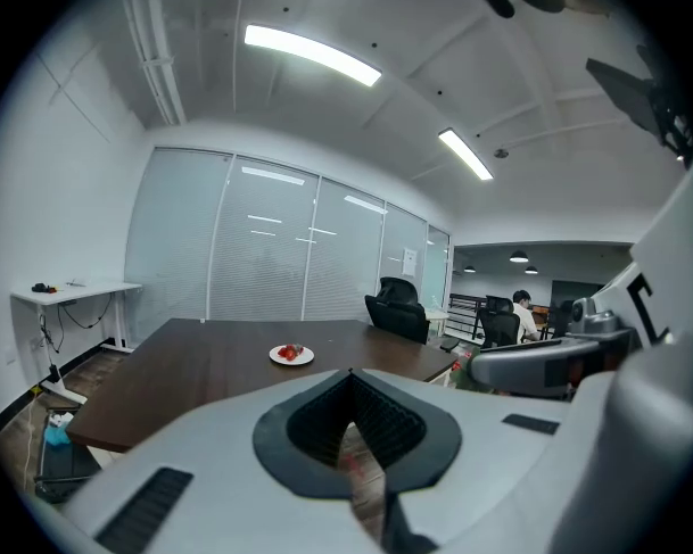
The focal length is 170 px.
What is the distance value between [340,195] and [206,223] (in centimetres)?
168.8

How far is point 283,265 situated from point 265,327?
120.8 cm

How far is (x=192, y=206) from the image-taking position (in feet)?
4.73

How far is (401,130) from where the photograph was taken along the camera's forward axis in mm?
2230

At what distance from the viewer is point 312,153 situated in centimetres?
205.3

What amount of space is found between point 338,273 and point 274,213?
108.4cm

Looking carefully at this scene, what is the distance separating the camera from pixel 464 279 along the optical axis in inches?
198.38

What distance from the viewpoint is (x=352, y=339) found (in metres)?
0.83

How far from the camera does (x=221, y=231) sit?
5.290ft

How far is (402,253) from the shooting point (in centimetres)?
271.5

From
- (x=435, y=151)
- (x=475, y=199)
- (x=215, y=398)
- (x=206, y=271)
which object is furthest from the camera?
(x=475, y=199)

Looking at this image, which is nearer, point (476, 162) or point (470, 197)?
point (476, 162)

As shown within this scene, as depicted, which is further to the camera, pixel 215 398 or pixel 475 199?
pixel 475 199

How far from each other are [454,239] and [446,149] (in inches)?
73.86

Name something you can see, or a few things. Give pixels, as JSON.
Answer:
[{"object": "person", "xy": [524, 312]}]

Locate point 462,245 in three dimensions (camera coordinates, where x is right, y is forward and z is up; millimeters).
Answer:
(2487, 3259, 697)

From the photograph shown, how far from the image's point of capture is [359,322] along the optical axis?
3.968 feet

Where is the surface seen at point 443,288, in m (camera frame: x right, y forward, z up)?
(2.021, 3.311, -0.230)
